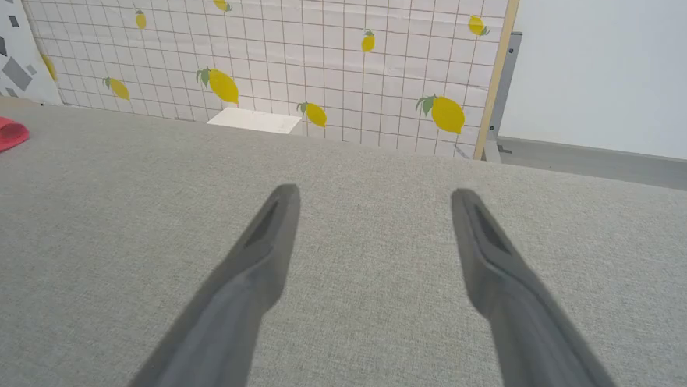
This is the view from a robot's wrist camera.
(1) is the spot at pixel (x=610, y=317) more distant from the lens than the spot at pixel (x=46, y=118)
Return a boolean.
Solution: false
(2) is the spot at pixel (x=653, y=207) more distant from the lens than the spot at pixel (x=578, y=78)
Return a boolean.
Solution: false
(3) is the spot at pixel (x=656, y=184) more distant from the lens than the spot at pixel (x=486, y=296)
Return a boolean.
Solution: true
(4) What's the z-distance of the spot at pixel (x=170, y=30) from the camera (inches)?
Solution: 37.6 inches
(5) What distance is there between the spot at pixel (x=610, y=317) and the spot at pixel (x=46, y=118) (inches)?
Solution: 25.6 inches
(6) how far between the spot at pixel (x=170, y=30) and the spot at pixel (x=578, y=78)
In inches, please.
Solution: 40.5 inches
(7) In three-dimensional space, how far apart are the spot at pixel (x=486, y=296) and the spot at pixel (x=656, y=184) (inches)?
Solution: 49.0 inches
